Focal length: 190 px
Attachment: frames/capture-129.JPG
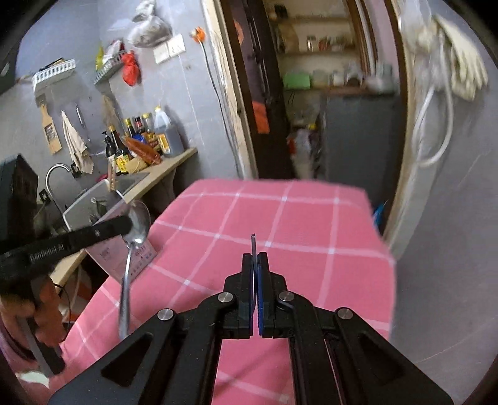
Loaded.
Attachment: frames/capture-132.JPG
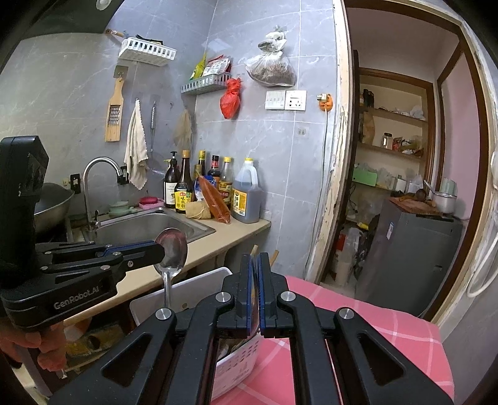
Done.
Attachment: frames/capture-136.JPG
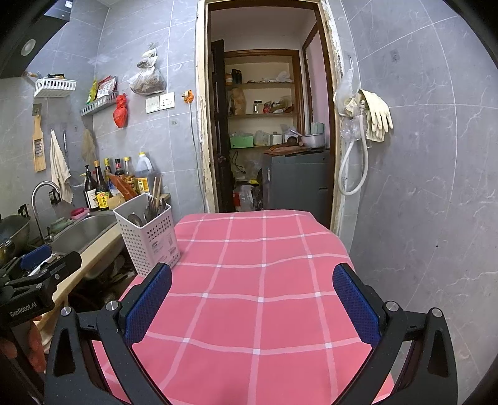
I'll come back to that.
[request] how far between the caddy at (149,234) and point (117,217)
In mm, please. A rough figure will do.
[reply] 78 millimetres.
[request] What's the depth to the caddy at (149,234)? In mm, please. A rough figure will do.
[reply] 336 millimetres.
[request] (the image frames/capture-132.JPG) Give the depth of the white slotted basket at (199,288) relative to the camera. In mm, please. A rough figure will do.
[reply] 186 millimetres.
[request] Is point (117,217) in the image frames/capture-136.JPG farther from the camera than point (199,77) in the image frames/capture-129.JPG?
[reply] No.
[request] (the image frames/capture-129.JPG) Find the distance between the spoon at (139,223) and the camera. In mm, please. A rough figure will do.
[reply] 169 millimetres.
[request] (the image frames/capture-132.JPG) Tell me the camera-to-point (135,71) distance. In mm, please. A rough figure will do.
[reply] 576 millimetres.
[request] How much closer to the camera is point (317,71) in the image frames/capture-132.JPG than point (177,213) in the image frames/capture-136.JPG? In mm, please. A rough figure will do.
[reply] 481 millimetres.
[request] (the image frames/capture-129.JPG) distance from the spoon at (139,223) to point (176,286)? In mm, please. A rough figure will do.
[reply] 157 millimetres.
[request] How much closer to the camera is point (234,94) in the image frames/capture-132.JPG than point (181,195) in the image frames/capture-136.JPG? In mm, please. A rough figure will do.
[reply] 281 millimetres.
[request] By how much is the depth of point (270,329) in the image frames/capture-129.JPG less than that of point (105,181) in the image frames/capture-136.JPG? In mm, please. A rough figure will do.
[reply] 757 millimetres.
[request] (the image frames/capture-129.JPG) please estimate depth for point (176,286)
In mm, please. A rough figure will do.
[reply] 279 millimetres.
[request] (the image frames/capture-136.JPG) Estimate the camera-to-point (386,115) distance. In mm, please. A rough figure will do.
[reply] 567 millimetres.
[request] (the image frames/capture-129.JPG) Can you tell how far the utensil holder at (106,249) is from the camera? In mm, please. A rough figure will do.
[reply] 249 millimetres.
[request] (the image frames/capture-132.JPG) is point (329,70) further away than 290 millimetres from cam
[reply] Yes.
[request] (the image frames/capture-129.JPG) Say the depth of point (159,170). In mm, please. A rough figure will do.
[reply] 717 millimetres.
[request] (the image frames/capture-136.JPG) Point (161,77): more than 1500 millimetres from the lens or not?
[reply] No.
